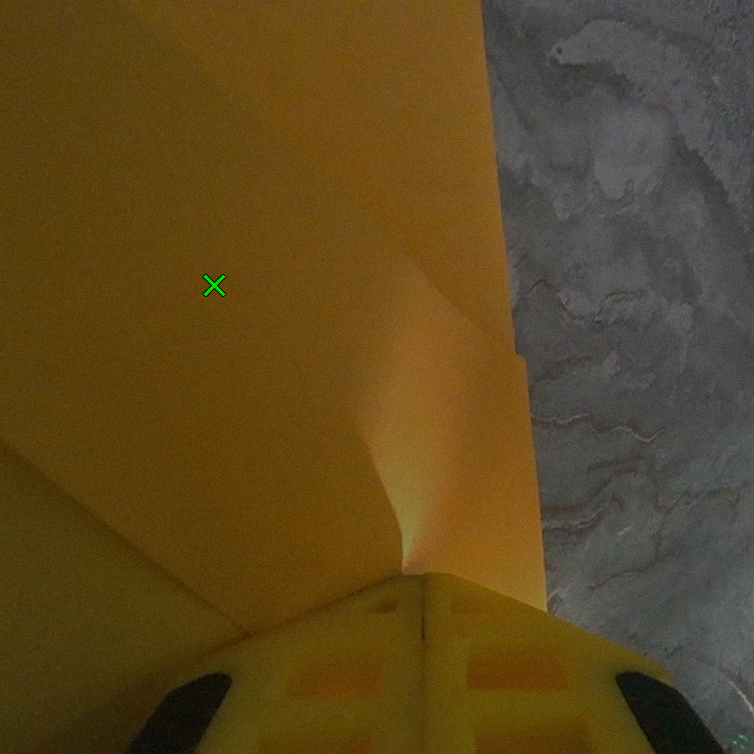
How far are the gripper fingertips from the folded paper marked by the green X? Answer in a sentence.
Right now, the folded paper marked by the green X is 2.3 inches from the gripper tips.
